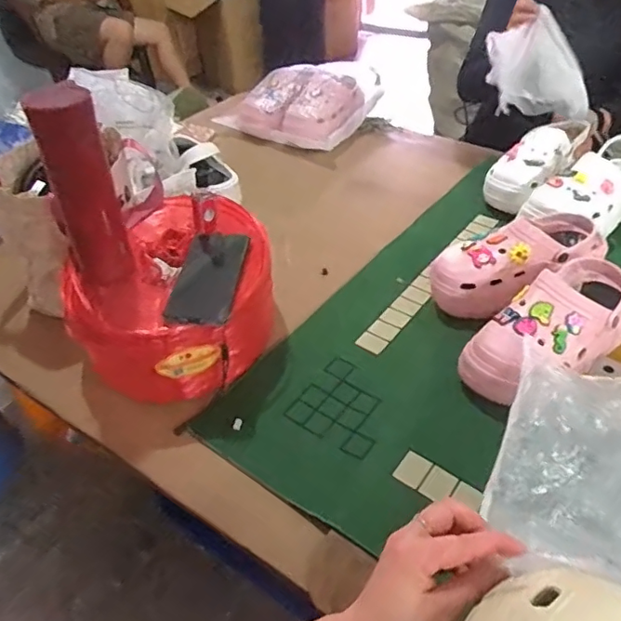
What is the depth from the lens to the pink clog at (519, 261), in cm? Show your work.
Opposite edges: (434, 301), (590, 220)
Real span parallel to the image plane ~ 25.1 cm
Apparent span = sqrt((590 - 434)**2 + (301 - 220)**2) = 176 px
Focal length ~ 550 px
Depth = focal length * real span / apparent span = 550 * 25.1 / 176 = 78.4 cm
